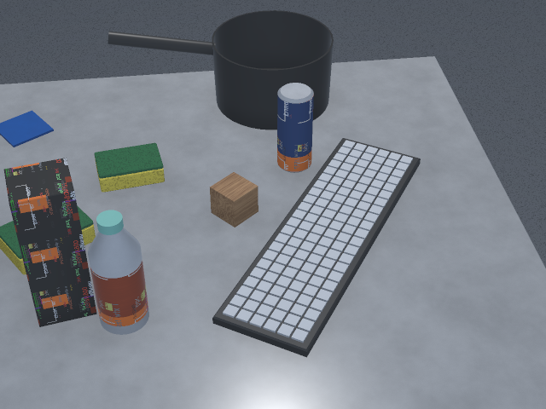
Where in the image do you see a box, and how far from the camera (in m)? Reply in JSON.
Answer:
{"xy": [50, 240], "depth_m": 1.037}

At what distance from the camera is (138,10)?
11.222ft

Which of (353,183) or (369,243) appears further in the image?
(353,183)

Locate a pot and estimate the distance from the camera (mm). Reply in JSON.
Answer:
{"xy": [257, 49], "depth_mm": 1570}

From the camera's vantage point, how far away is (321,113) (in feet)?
4.87

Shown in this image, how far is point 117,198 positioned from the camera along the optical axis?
131.4 cm

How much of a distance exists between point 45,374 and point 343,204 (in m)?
0.48

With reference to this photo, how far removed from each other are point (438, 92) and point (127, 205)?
23.20 inches

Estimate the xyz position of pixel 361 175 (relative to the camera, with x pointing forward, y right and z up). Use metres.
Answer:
(1.334, 0.133, 0.044)

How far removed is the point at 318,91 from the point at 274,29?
177mm

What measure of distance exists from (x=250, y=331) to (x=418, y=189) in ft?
1.27

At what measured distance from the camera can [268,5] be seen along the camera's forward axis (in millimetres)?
3453

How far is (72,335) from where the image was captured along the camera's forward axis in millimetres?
1106

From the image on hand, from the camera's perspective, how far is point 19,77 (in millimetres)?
3039

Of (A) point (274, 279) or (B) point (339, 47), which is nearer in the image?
(A) point (274, 279)

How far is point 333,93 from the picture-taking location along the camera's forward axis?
1.54 metres

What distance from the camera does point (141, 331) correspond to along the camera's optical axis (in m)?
1.11

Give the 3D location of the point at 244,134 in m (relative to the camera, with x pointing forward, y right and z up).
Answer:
(1.443, -0.047, 0.115)

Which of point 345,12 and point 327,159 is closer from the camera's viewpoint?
point 327,159
